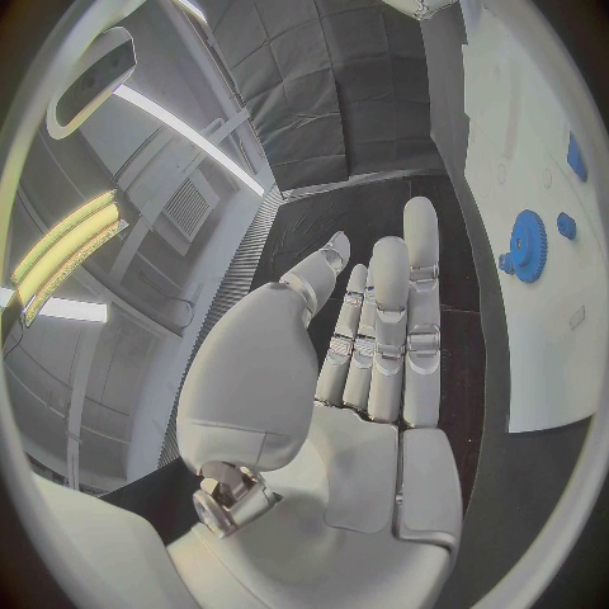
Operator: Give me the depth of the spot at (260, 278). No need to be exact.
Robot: 4 feet
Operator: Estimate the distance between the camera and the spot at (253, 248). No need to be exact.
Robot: 4 feet
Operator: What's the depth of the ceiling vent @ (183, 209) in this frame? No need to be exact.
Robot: 5 feet
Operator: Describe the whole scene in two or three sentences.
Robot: A pale robotic hand with jointed fingers fills the middle of a wide, rounded camera view. To the right is a white surface holding several blue parts, including a gear, while dark panels or sheeting cover the area behind the hand. On the left, a ceiling with bright strip lights and a vent can be seen.
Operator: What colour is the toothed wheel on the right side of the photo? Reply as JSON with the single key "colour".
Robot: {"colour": "blue"}
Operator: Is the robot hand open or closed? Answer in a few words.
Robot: Open, with fingers extended.
